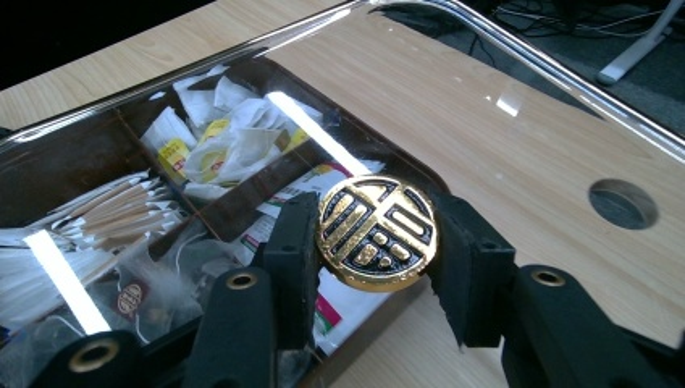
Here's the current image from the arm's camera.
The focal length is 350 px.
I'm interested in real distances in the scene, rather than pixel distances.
Q: Any idea how far pixel 209,183 is from pixel 123,259?
A: around 0.072 m
Q: What's the distance from my viewpoint to pixel 123,259?
A: around 0.208 m
Q: Depth reading at pixel 503,304?
A: around 0.068 m
